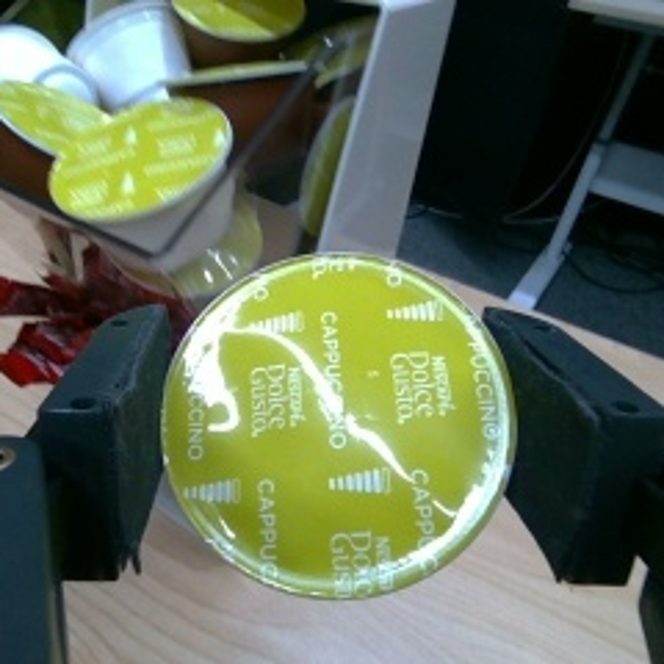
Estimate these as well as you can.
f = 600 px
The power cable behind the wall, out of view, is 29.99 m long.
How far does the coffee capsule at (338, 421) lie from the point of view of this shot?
Approximately 7.6 cm
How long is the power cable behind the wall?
The power cable is 29.99 m long.
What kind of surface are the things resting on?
They are on a light wood-grain tabletop.
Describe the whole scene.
A yellow-green Nescafé Dolce Gusto cappuccino capsule sits between two black gripper jaws. Behind it is a clear-sided container holding more capsules, with some shiny red material beside it. A dark carpeted floor and part of a pale table frame can be seen in the background.
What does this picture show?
It shows a gripper's black jaws on either side of a green-lidded coffee capsule, with a container of similar capsules behind it.
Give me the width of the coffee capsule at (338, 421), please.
Approximately 4.6 cm
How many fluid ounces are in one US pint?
There are 16 US fluid ounces in one US pint.
